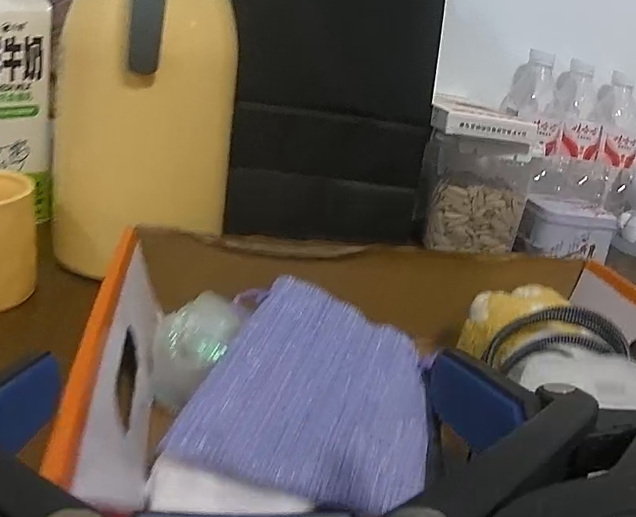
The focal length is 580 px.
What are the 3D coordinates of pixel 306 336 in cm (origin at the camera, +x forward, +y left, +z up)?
(28.4, 0.5, -3.8)

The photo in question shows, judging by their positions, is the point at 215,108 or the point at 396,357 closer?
the point at 396,357

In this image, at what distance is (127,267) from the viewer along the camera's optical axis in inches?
11.62

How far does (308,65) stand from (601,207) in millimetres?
406

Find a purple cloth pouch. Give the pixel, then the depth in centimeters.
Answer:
(314, 406), 24.4 centimeters

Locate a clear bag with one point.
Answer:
(191,336)

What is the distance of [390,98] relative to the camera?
0.535 m

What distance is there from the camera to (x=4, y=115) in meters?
0.440

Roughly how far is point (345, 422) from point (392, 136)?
0.365 m

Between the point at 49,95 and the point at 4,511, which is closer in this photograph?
the point at 4,511

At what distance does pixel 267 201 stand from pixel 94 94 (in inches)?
8.82

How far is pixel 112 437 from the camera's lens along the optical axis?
20.3 centimetres

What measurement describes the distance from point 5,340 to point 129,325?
112 mm

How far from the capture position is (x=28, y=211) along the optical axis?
0.351 meters

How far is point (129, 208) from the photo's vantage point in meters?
0.396

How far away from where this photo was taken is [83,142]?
38.1 centimetres

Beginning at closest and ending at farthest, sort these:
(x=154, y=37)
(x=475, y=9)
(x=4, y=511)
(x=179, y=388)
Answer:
(x=4, y=511) → (x=179, y=388) → (x=154, y=37) → (x=475, y=9)

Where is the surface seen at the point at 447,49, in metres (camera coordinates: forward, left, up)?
(0.639, -0.155, 0.239)

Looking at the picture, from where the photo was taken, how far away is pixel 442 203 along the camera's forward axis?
0.571m

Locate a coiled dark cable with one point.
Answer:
(571,315)
